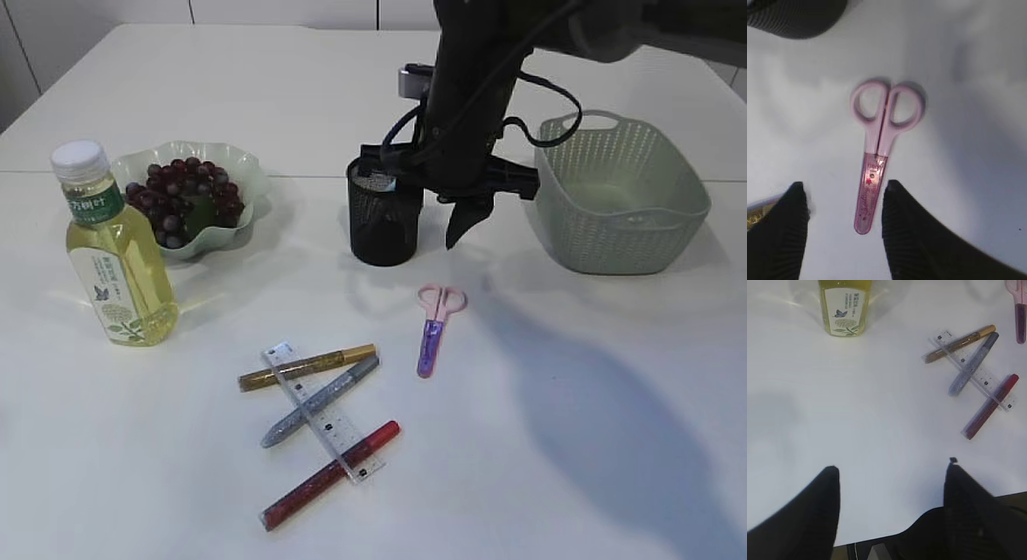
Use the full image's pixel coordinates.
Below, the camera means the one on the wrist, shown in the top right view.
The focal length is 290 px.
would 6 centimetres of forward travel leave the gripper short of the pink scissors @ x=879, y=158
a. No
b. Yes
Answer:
b.
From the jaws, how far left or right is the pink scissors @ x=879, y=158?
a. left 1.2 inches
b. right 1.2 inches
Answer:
b.
